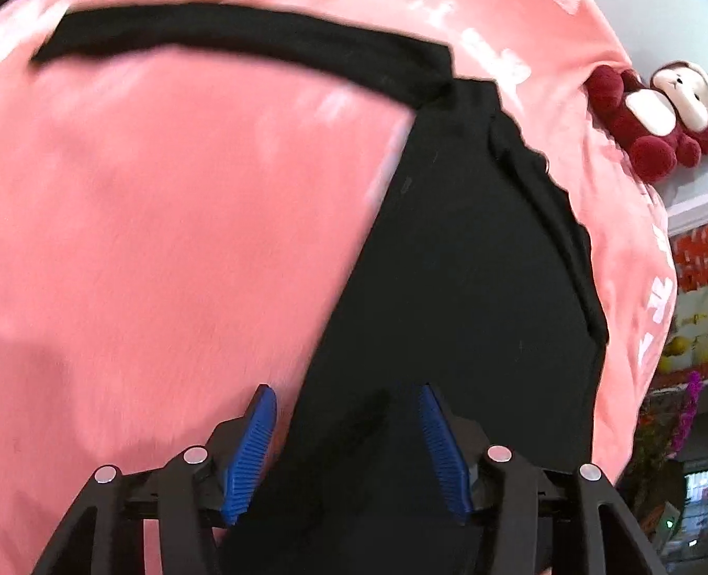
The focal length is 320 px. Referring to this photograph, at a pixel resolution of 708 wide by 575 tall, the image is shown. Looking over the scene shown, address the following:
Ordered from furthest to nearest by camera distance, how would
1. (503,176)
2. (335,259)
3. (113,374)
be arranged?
1. (503,176)
2. (335,259)
3. (113,374)

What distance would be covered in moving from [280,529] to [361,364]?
79 mm

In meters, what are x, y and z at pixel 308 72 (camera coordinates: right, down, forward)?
(-0.032, -0.161, 0.202)

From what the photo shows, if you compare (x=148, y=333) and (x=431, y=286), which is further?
(x=431, y=286)

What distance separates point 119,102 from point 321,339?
0.181 m

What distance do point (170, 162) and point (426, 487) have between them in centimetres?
20.6

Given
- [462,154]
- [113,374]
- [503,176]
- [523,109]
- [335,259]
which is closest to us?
[113,374]

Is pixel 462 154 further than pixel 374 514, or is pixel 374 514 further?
pixel 462 154

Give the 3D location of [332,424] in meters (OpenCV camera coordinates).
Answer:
(-0.009, 0.055, 0.124)

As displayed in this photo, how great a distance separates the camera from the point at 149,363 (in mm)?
108

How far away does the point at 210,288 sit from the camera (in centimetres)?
12.8

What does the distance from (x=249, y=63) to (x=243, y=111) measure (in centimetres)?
5.7

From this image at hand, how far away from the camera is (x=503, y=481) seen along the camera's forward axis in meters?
0.062

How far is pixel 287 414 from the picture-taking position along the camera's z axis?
4.93 inches

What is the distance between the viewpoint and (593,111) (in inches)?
29.15

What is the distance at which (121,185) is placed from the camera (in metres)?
0.120

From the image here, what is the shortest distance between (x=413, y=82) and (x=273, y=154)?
15.8cm

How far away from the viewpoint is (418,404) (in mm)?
150

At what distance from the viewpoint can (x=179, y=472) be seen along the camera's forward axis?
0.201 ft

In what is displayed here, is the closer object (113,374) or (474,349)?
(113,374)

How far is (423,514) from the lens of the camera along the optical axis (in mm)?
130

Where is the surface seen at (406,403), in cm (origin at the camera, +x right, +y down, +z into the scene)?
(2.5, 5.5, 14.6)

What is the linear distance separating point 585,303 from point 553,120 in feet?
2.197
